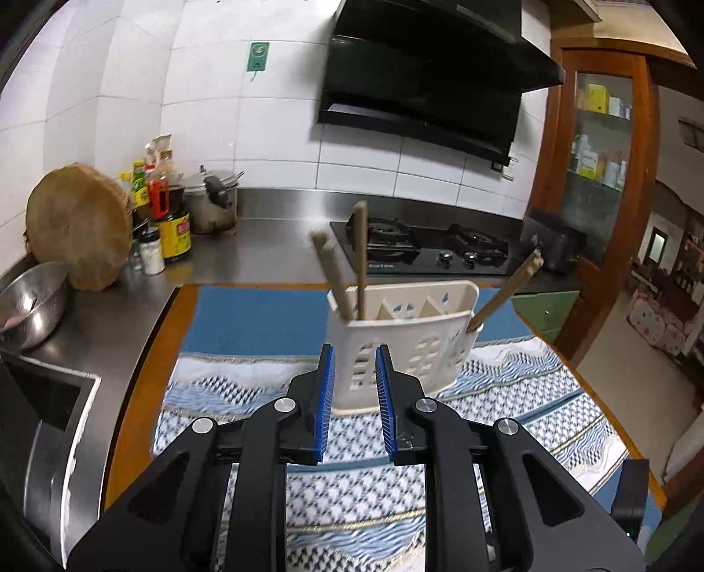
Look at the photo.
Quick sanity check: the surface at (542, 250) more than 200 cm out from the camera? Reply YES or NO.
NO

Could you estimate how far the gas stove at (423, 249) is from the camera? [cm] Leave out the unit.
92.5

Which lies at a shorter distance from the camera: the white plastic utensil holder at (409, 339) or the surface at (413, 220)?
white plastic utensil holder at (409, 339)

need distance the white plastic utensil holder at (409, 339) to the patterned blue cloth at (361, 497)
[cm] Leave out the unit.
17.5

